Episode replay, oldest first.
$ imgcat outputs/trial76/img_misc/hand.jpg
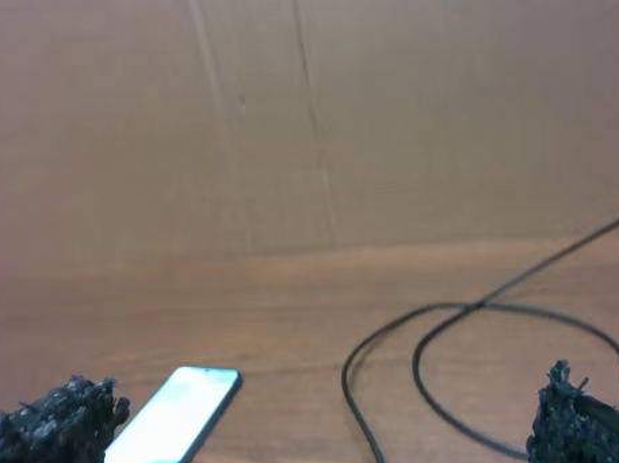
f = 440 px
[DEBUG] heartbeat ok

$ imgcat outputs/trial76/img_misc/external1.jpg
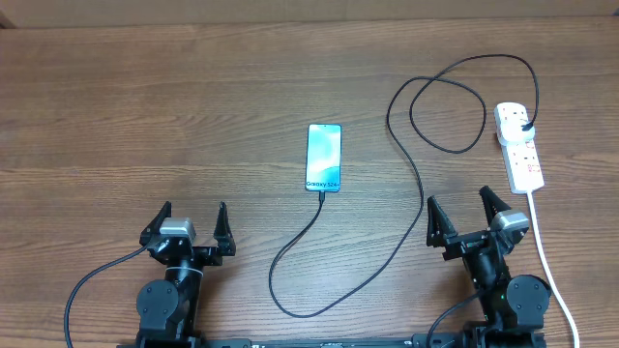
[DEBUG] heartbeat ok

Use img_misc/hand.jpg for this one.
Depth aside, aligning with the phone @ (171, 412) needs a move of 13.9 cm left and 22.5 cm down.
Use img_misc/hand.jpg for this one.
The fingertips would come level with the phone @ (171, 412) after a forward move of 21.5 cm.
